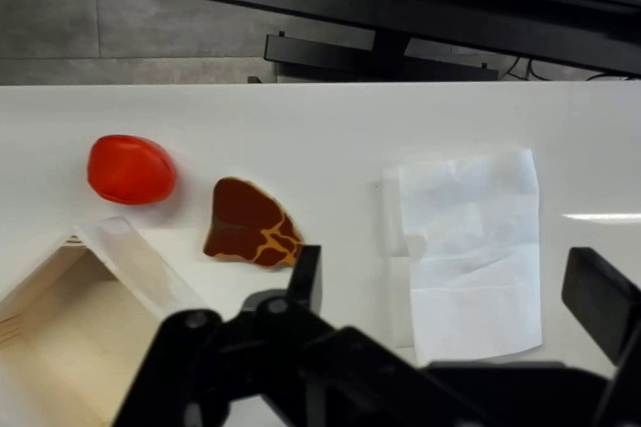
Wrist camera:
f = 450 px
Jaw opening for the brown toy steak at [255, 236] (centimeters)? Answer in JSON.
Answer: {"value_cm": 6.7}
